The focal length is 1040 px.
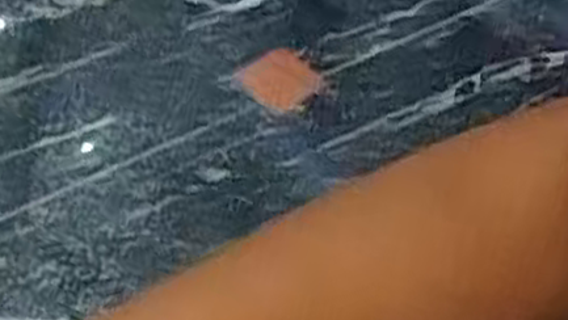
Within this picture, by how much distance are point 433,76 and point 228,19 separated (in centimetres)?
20.9

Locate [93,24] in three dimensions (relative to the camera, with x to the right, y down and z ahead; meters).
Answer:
(-0.184, -0.131, 1.015)

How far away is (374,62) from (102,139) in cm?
25.8

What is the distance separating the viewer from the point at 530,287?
0.35 m

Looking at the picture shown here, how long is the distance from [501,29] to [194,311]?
688 mm

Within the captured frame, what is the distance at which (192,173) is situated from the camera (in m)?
0.89

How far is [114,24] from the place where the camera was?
101.8cm

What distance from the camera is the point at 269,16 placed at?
3.323 feet

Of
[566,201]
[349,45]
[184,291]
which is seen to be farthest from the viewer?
[349,45]

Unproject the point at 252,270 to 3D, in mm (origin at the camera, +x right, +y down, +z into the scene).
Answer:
(-11, 39, 366)

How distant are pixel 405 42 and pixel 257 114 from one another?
164 millimetres

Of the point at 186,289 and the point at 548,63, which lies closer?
the point at 186,289

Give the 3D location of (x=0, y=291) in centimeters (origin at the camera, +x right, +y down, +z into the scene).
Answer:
(-22.2, 10.3, 81.3)

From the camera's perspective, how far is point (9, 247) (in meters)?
0.84

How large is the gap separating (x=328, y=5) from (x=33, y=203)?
1.131 ft

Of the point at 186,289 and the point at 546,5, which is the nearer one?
the point at 186,289

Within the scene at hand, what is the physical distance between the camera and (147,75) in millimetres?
983

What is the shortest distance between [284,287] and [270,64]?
1.979 ft

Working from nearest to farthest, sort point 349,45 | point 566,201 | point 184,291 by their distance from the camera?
point 566,201
point 184,291
point 349,45

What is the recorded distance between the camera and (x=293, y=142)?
91.1 cm

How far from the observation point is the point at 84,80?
97.3 cm

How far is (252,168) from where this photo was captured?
2.931 feet
